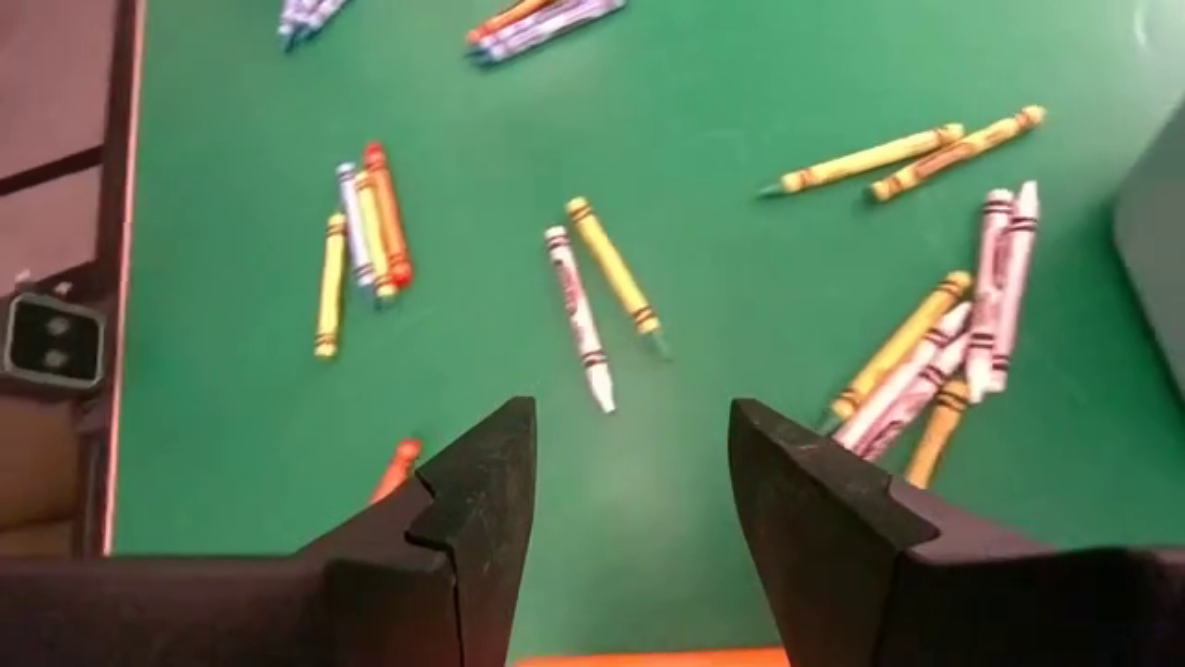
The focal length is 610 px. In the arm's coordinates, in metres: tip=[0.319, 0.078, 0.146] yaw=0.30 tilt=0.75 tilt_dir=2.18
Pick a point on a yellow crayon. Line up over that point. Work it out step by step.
Yellow crayon: pixel (1006, 128)
Spot straight below the gripper: (716, 497)
Error right in the image ~ 0.134 m
Error up in the image ~ 0.150 m
Image right, in the arm's axes = (cos(yaw), sin(yaw)) = (cos(0.30), sin(0.30)) = (0.955, 0.296)
Image up, in the arm's axes = (-sin(yaw), cos(yaw)) = (-0.296, 0.955)
Move = error right * image right + error up * image up = 0.134 * (0.955, 0.296) + 0.150 * (-0.296, 0.955) = (0.084, 0.183) m
Target = tip + move = (0.319, 0.078) + (0.084, 0.183) = (0.403, 0.261) m
Length of the move = sqrt(0.084**2 + 0.183**2) = 0.201 m
Already lined up (within 0.02 m)? 0.201 >= 0.02, so no
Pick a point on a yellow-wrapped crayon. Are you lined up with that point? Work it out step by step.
Yellow-wrapped crayon: pixel (336, 234)
Spot straight below the gripper: (716, 497)
Error right in the image ~ -0.186 m
Error up in the image ~ 0.136 m
Image right, in the arm's axes = (cos(yaw), sin(yaw)) = (cos(0.30), sin(0.30)) = (0.955, 0.296)
Image up, in the arm's axes = (-sin(yaw), cos(yaw)) = (-0.296, 0.955)
Move = error right * image right + error up * image up = -0.186 * (0.955, 0.296) + 0.136 * (-0.296, 0.955) = (-0.218, 0.075) m
Target = tip + move = (0.319, 0.078) + (-0.218, 0.075) = (0.101, 0.153) m
Length of the move = sqrt((-0.218)**2 + 0.075**2) = 0.231 m
Lined up (within 0.02 m)? 0.231 >= 0.02, so no
